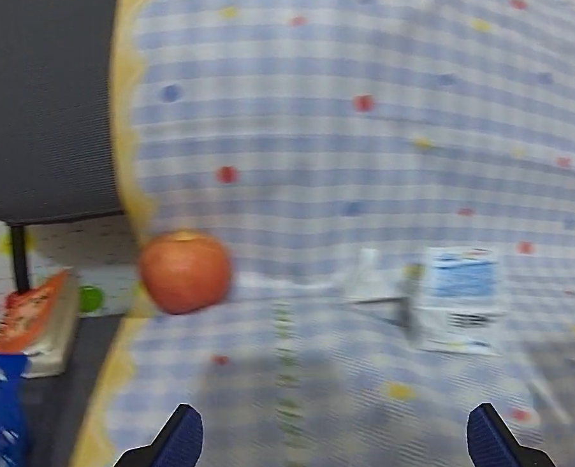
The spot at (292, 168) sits 33.0 cm from the camera.
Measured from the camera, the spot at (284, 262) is 37.0 cm away.
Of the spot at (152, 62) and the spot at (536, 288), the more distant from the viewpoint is the spot at (536, 288).
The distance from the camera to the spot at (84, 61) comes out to 28.1 cm.
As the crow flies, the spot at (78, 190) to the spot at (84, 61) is 11.3 cm.
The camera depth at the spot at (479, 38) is 32.2 cm.
